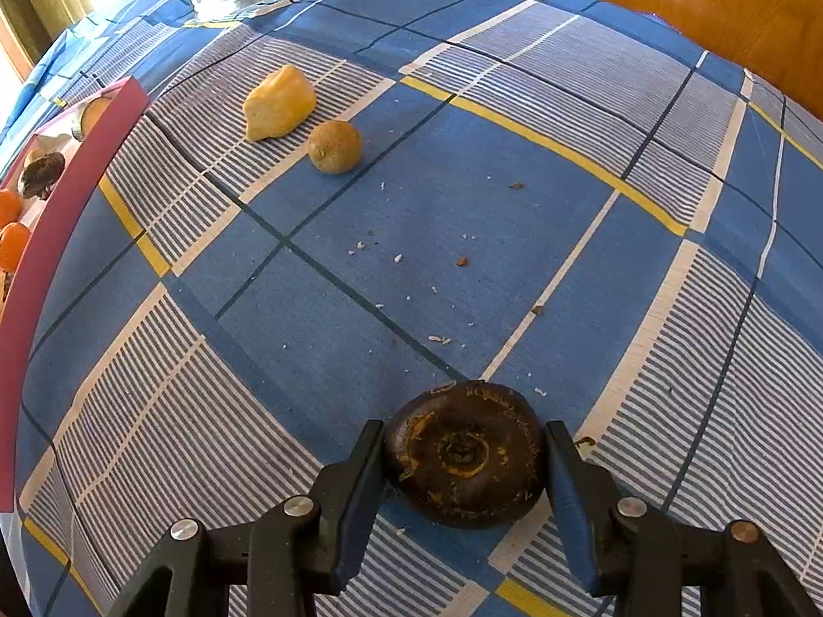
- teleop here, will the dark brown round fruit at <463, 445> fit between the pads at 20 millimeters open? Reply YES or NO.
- NO
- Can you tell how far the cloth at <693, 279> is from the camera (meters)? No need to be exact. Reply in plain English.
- From the viewpoint of this photo, the cloth at <693, 279> is 0.14 meters away.
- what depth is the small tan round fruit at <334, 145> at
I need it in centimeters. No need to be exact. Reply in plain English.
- The small tan round fruit at <334, 145> appears at a camera distance of 15 centimeters.
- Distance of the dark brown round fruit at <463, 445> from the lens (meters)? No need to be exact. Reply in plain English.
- The range from the camera to the dark brown round fruit at <463, 445> is 0.10 meters.
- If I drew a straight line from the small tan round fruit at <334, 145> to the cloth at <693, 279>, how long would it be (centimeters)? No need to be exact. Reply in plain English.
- The distance from the small tan round fruit at <334, 145> to the cloth at <693, 279> is 16 centimeters.
